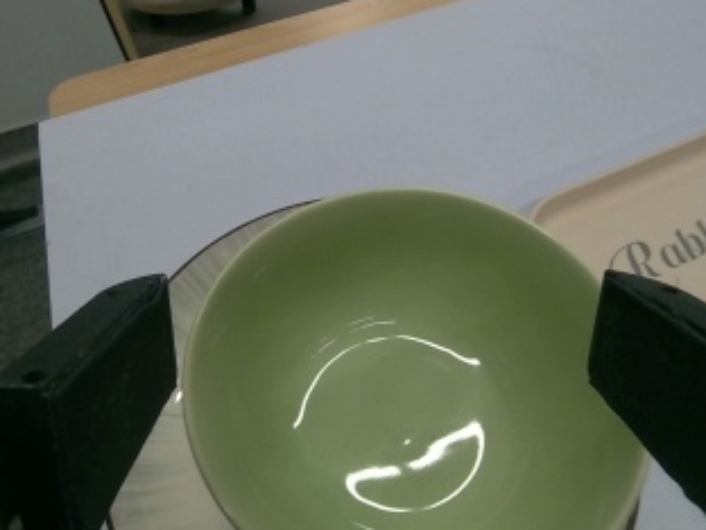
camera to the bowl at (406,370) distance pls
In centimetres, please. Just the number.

18.4

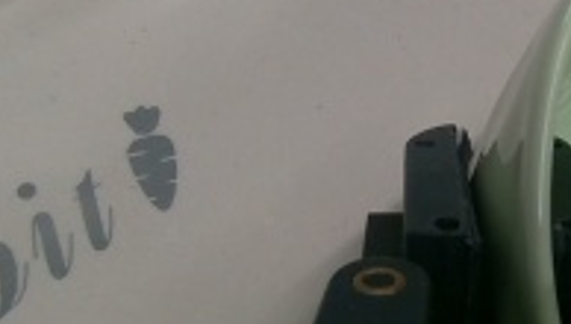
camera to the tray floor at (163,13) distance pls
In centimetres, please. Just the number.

13.4

